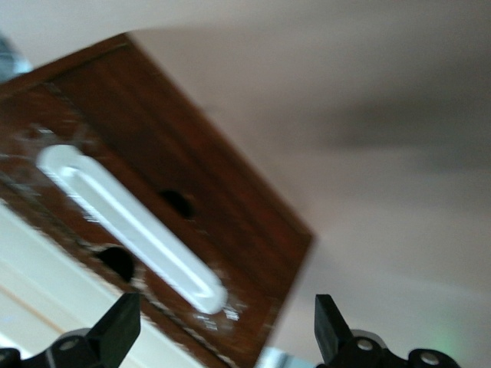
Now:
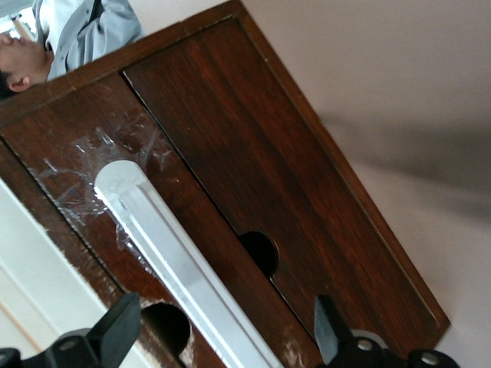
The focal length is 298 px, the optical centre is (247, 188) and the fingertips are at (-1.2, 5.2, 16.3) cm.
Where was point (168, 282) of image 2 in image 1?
[116, 228]
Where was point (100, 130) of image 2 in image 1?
[37, 125]
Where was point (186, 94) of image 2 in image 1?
[101, 98]
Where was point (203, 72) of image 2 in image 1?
[111, 82]
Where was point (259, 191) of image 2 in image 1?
[169, 161]
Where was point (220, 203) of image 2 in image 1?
[141, 171]
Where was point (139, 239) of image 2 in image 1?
[87, 200]
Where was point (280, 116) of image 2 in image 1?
[173, 110]
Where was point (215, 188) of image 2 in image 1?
[136, 161]
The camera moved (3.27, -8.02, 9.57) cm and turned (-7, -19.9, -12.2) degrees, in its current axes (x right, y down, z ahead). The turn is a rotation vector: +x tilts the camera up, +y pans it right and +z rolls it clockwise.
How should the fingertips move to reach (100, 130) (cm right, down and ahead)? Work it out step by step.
Same point in image 1: (37, 125)
Lens distortion: small
With the camera's turn undone = (37, 125) rotated by (7, 19.9, 12.2) degrees = (179, 70)
Disparity in x = 179 − 100 = 79 px
Pixels from centre = 179 − 247 = -68 px
Depth = (focal length × move right − pixels from centre × move ahead) ÷ disparity = (298 × 3.27 − (-68) × 9.57) ÷ 79 = (974.46 − (-650.76)) ÷ 79 = 1625.22 ÷ 79 = 20.6 cm
Right of the camera = (x − centre x) × depth ÷ focal length = (100 − 247) × 20.6 ÷ 298 = -10.2 cm
Down from the camera = (y − centre y) × depth ÷ focal length = (130 − 188) × 20.6 ÷ 298 = -4.0 cm
Offset = (right, down, depth) − fingertips = (-10.2, -4.0, 20.6) − (-1.2, 5.2, 16.3) = (-9.0, -9.2, 4.3) cm
Between the fingers? no
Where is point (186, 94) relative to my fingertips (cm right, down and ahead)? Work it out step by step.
Same point in image 1: (101, 98)
Lens distortion: small
With the camera's turn undone = (101, 98) rotated by (7, 19.9, 12.2) degrees = (234, 49)
Disparity in x = 234 − 186 = 48 px
Pixels from centre = 234 − 247 = -13 px
Depth = (focal length × move right − pixels from centre × move ahead) ÷ disparity = (298 × 3.27 − (-13) × 9.57) ÷ 48 = (974.46 − (-124.41)) ÷ 48 = 1098.87 ÷ 48 = 22.9 cm
Right of the camera = (x − centre x) × depth ÷ focal length = (186 − 247) × 22.9 ÷ 298 = -4.7 cm
Down from the camera = (y − centre y) × depth ÷ focal length = (94 − 188) × 22.9 ÷ 298 = -7.2 cm
Offset = (right, down, depth) − fingertips = (-4.7, -7.2, 22.9) − (-1.2, 5.2, 16.3) = (-3.5, -12.4, 6.6) cm
Between the fingers? no
